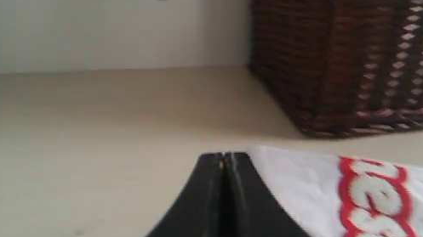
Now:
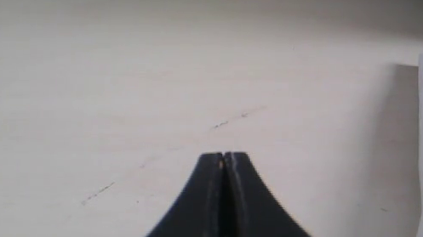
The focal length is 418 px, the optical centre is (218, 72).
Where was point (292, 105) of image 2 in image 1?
[129, 214]
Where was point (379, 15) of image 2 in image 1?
[210, 113]
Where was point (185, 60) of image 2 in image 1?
[14, 175]
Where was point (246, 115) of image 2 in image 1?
[81, 231]
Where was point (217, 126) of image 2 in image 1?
out of view
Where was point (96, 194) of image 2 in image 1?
out of view
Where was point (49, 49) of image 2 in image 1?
out of view
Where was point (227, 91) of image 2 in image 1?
[61, 206]
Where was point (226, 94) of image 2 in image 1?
[60, 210]
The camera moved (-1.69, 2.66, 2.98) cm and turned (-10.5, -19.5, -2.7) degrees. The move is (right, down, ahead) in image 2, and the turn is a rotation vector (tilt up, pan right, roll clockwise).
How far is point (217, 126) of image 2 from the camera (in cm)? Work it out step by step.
Match in image 1: out of view, so can't triangulate
Depth ≈ 38.3 cm
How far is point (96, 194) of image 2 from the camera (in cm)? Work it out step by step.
Match in image 1: out of view, so can't triangulate
Depth ≈ 32.8 cm
